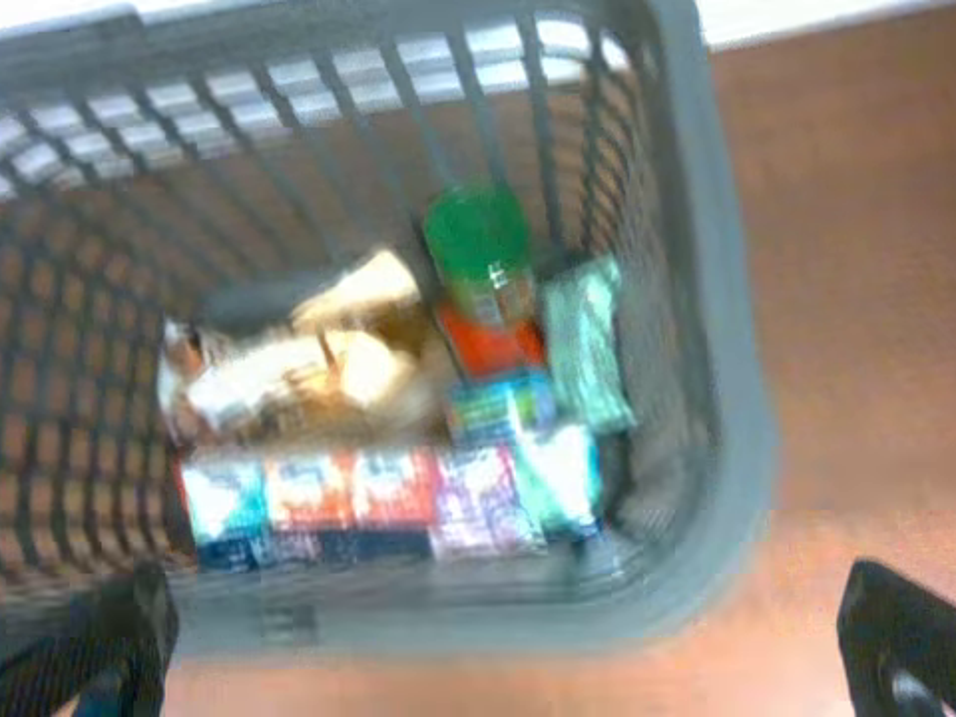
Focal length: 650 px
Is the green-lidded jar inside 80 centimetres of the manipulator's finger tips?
yes
